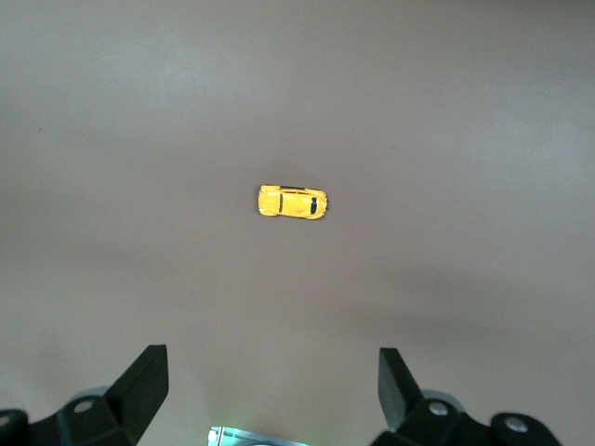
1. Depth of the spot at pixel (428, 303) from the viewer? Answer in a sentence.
The camera sees the spot at pixel (428, 303) at a depth of 23.6 inches.
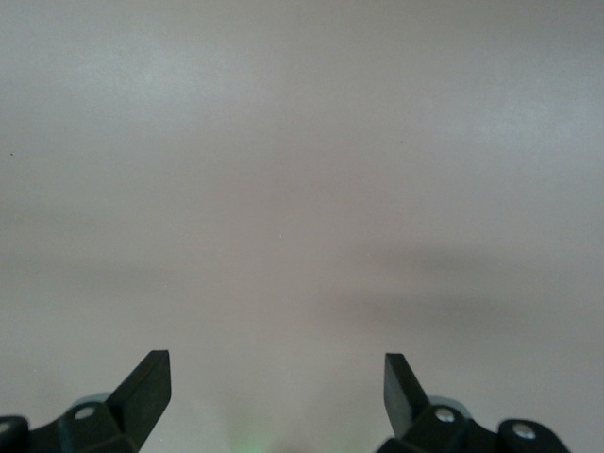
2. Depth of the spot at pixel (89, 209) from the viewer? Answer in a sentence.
The camera sees the spot at pixel (89, 209) at a depth of 21.2 inches.
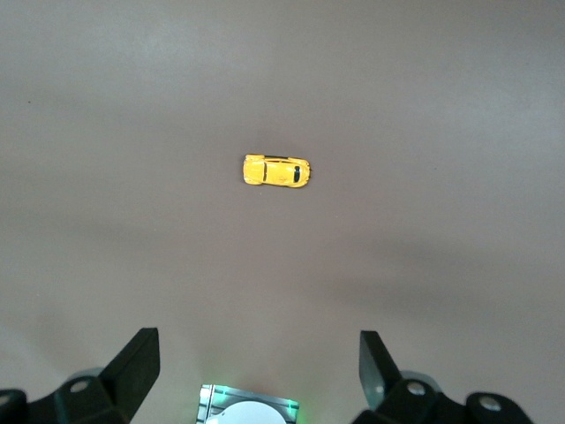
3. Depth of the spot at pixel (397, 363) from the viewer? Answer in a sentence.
The camera sees the spot at pixel (397, 363) at a depth of 25.2 inches.
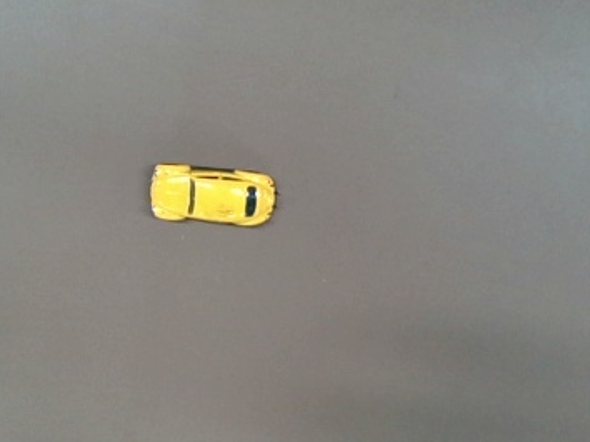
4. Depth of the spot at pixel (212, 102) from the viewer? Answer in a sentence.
The camera sees the spot at pixel (212, 102) at a depth of 21.9 inches.
